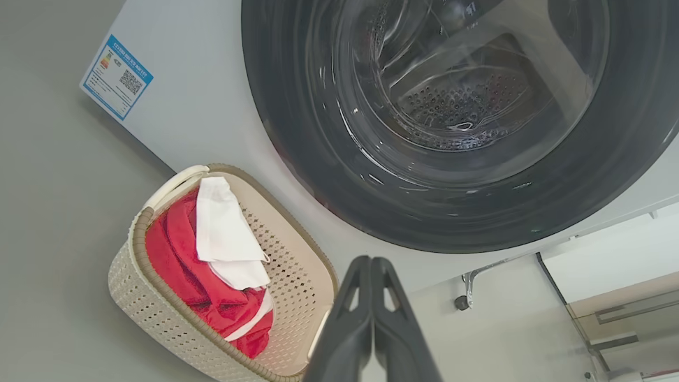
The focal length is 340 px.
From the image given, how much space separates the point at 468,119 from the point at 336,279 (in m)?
0.297

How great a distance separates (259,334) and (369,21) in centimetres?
44.0

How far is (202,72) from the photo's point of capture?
17.16 inches

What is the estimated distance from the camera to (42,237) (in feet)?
1.320

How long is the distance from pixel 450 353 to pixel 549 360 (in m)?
1.349

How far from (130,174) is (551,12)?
1.870 feet

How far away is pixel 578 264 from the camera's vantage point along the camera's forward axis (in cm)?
298.1

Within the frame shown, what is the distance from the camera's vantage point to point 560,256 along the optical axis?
3.018m

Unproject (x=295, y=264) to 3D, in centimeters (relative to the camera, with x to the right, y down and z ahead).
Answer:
(-6.7, 11.7, 54.2)

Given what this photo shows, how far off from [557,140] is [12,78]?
2.250ft

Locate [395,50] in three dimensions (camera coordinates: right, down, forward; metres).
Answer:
(0.067, -0.164, 0.406)

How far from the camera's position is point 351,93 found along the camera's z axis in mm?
428

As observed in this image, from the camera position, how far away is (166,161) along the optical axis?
1.750 ft

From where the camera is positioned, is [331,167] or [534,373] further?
[534,373]

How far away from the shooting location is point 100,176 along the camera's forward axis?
0.485 metres

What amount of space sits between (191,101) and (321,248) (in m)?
0.285

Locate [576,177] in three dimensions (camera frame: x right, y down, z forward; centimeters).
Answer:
(25.4, -1.5, 34.8)

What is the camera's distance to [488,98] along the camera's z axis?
0.404 meters

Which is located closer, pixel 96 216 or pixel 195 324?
pixel 195 324

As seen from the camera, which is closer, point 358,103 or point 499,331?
point 358,103

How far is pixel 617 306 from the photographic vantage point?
296.7cm

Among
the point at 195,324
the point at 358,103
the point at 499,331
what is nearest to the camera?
the point at 195,324

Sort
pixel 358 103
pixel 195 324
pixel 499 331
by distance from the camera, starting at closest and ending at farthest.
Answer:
1. pixel 195 324
2. pixel 358 103
3. pixel 499 331
